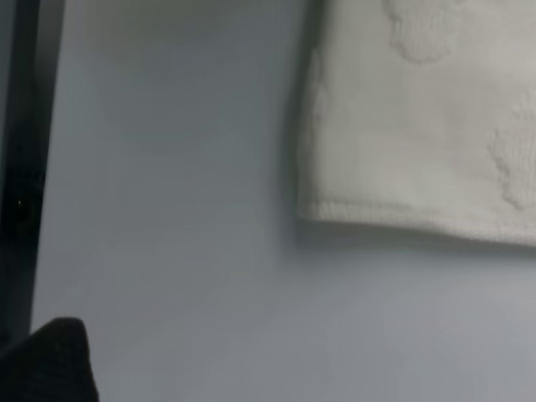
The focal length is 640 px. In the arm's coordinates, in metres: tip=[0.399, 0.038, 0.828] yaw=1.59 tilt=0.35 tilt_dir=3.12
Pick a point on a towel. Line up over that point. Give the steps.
Towel: pixel (478, 91)
Going straight down, the gripper lands at: (312, 243)
Offset right in the image ≈ 0.055 m
Offset up in the image ≈ 0.052 m
Image right, in the arm's axes = (cos(yaw), sin(yaw)) = (cos(1.59), sin(1.59)) = (-0.019, 1.000)
Image up, in the arm's axes = (-sin(yaw), cos(yaw)) = (-1.000, -0.019)
Move = offset right × image right + offset up × image up = 0.055 × (-0.019, 1.000) + 0.052 × (-1.000, -0.019) = (-0.053, 0.054) m
Target = tip + move = (0.399, 0.038) + (-0.053, 0.054) = (0.346, 0.092) m
Distance to move = √((-0.053)² + 0.054²) = 0.076 m
Lined up to begin with (within 0.02 m)? 0.076 ≥ 0.02, so no
